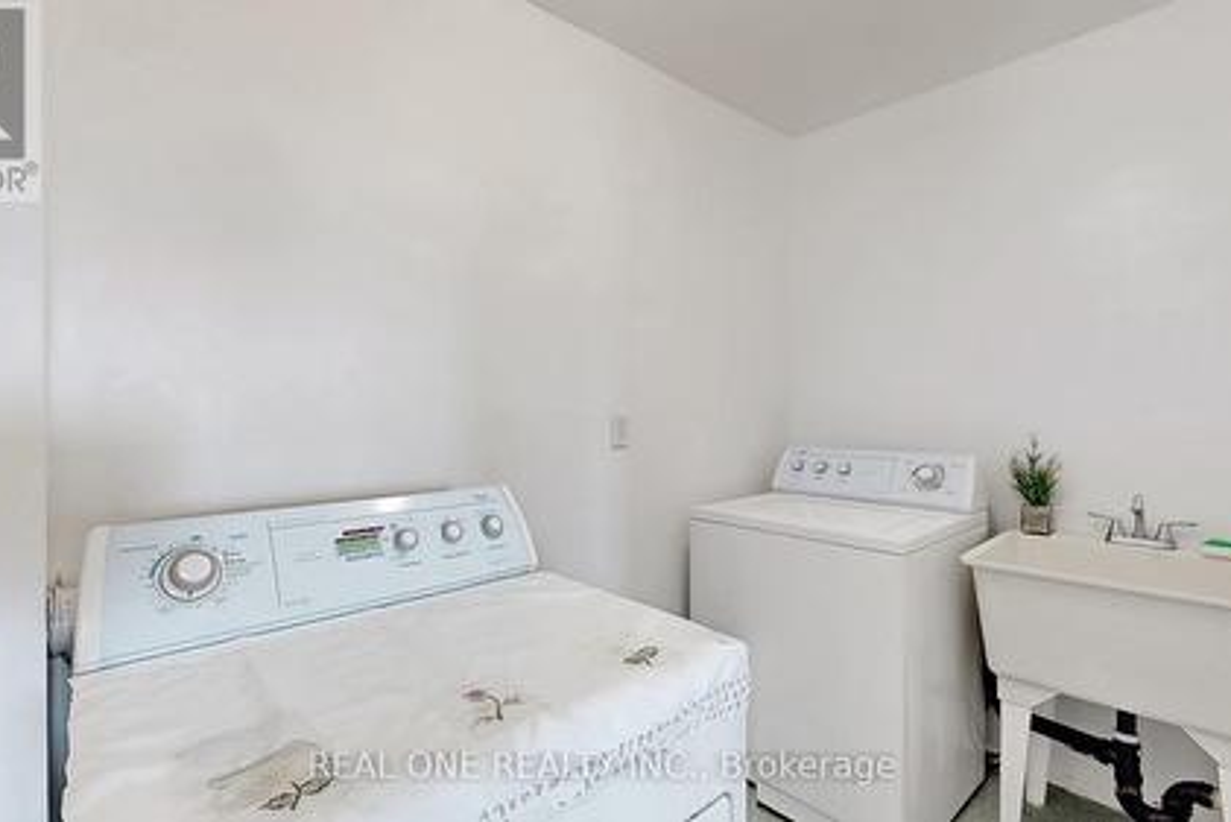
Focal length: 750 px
* **est. length of the white blanket:** 71 centimeters
* **the sink faucet at (1141, 528) measured length:** 20 centimeters
* **the dryer control panel at (285, 571)/the white blanket farther from lens:** the dryer control panel
* **the dryer control panel at (285, 571) maximum length:** 59 centimeters
